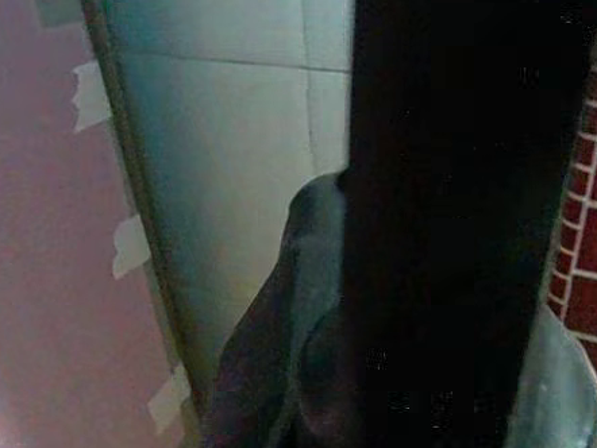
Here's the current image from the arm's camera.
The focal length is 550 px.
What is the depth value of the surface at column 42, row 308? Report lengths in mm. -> ~338 mm
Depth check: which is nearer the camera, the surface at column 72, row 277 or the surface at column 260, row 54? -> The surface at column 72, row 277
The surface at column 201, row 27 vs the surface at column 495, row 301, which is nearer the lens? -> The surface at column 495, row 301
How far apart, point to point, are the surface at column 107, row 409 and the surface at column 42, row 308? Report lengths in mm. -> ~99 mm
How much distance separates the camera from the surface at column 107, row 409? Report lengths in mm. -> ~397 mm
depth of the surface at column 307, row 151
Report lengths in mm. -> ~433 mm
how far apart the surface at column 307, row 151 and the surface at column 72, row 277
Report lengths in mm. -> ~188 mm
